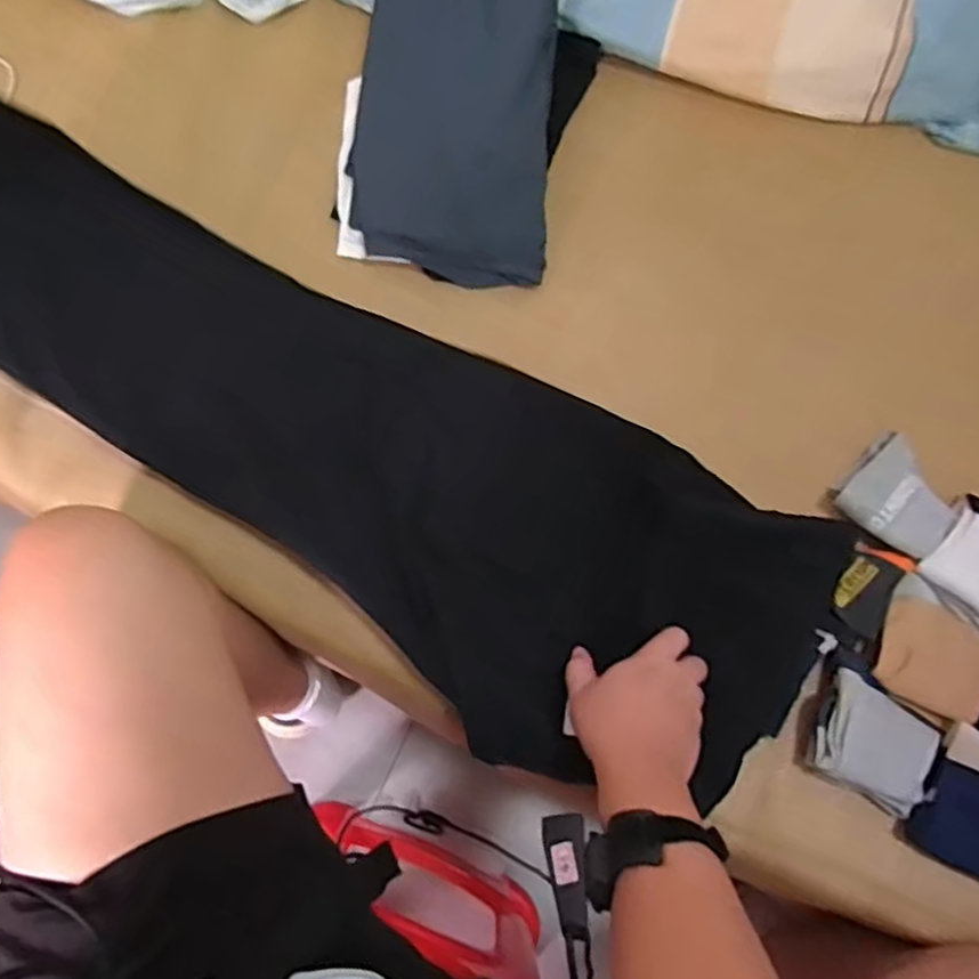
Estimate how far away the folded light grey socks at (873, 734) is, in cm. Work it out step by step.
Opposite edges: (816, 712), (928, 776)
Real span ≈ 10.1 cm
Span in pixels = √((928 − 816)² + (776 − 712)²) = 129 px
Focal length ≈ 740 px
Distance = focal length × real span ÷ span in pixels = 740 × 10.1 ÷ 129 = 57.9 cm
